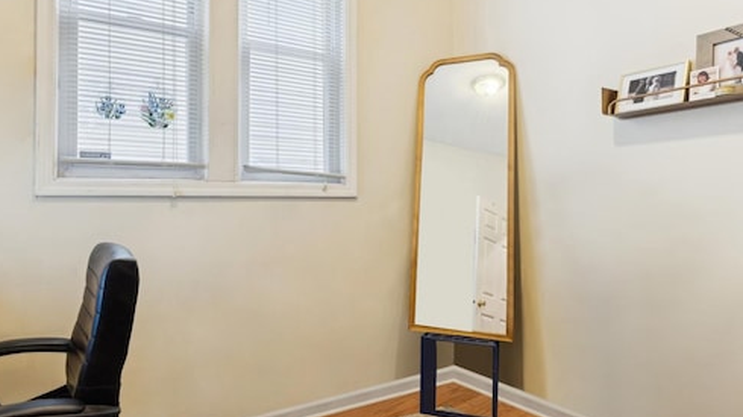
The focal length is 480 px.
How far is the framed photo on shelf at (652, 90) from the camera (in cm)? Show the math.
Endpoints: (614, 114), (690, 63)
True span: about 37.2 cm
Apparent span = sqrt((690 - 614)^2 + (114 - 63)^2) = 92 px
Distance from the camera = focal length * true span / apparent span = 480 * 37.2 / 92 = 194.1 cm
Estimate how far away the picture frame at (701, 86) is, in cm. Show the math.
Endpoints: (703, 68), (703, 99)
True span: about 11.9 cm
Apparent span = 99 - 68 = 31 px
Distance from the camera = focal length * true span / apparent span = 480 * 11.9 / 31 = 184.3 cm
